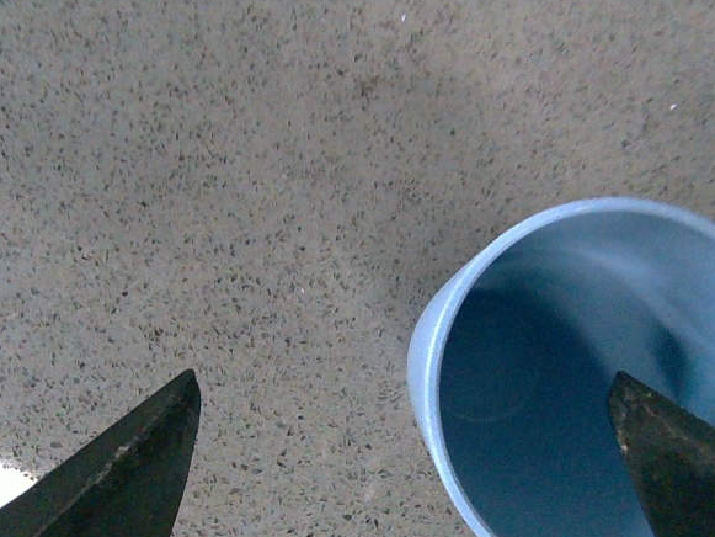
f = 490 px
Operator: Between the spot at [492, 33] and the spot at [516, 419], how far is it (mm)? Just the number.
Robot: 167
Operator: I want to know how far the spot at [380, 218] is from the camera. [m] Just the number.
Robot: 0.206
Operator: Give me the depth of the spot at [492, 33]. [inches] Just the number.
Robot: 8.7
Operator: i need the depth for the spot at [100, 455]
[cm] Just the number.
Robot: 7.2
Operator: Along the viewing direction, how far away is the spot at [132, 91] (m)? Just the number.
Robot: 0.210
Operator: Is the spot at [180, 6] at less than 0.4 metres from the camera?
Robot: Yes
